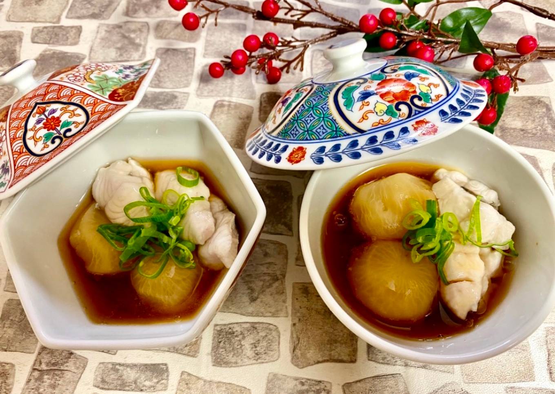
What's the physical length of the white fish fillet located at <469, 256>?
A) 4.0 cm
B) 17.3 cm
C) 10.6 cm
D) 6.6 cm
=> D) 6.6 cm
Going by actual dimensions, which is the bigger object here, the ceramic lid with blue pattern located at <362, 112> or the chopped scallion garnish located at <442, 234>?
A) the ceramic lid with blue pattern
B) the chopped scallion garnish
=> A) the ceramic lid with blue pattern
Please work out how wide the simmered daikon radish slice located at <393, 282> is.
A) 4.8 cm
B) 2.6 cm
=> A) 4.8 cm
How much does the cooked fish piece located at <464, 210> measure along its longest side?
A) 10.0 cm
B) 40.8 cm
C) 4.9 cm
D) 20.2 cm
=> C) 4.9 cm
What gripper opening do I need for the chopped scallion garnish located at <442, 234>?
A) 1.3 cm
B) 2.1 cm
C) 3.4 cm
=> C) 3.4 cm
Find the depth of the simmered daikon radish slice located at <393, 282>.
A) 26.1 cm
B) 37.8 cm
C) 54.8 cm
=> A) 26.1 cm
